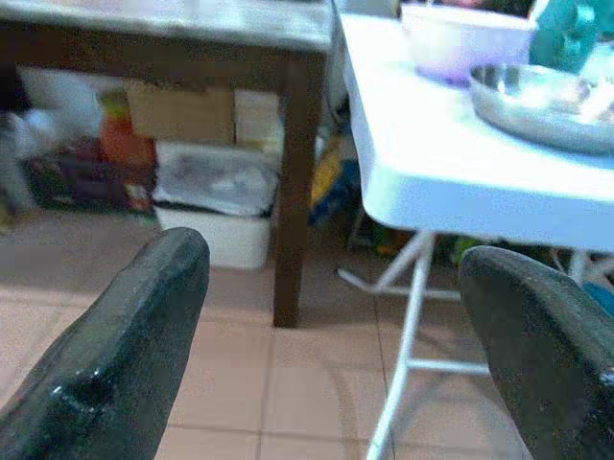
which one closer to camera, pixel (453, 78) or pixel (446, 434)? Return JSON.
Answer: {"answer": "pixel (453, 78)"}
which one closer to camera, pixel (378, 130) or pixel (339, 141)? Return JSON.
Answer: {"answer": "pixel (378, 130)"}
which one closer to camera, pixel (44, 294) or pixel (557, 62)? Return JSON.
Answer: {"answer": "pixel (557, 62)"}
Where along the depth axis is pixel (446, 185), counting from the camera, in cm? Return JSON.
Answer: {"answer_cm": 23.9}
